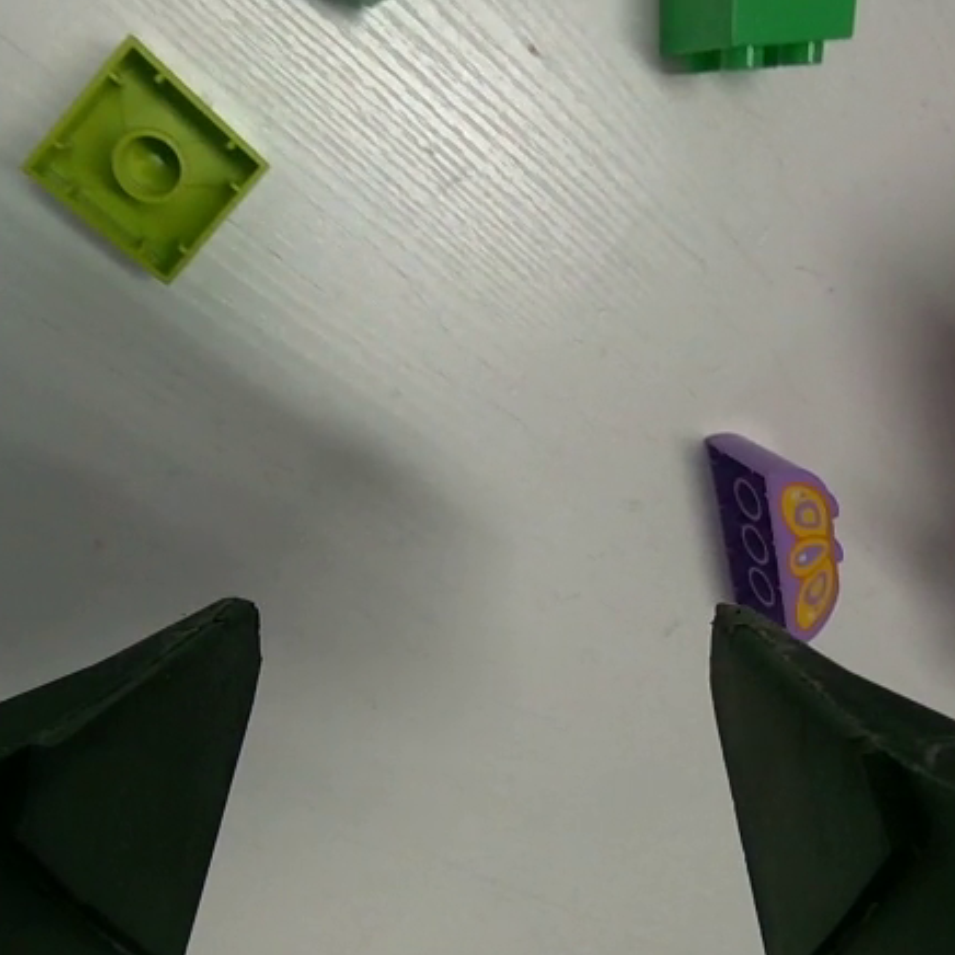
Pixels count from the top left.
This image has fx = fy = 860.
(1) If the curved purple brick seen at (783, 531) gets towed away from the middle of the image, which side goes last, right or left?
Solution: left
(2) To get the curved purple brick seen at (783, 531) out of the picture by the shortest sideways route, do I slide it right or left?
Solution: right
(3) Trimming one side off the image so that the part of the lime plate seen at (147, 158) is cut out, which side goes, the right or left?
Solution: left
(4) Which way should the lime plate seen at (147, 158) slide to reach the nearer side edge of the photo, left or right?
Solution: left
